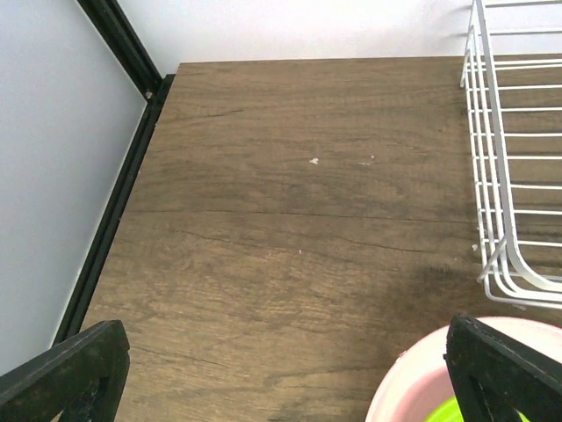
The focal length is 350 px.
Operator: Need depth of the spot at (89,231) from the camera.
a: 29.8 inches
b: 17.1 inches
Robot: b
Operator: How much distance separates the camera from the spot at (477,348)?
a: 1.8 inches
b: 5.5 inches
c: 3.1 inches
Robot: c
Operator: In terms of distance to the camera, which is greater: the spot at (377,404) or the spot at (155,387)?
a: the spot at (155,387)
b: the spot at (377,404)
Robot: a
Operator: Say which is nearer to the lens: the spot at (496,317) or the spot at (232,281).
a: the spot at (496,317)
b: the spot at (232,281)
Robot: a
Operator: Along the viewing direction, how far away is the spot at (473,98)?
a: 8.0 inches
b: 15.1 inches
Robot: b
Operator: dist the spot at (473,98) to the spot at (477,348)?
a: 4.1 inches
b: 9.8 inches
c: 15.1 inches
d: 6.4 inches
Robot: c
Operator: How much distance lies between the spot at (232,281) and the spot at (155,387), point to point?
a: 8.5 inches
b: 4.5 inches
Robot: b
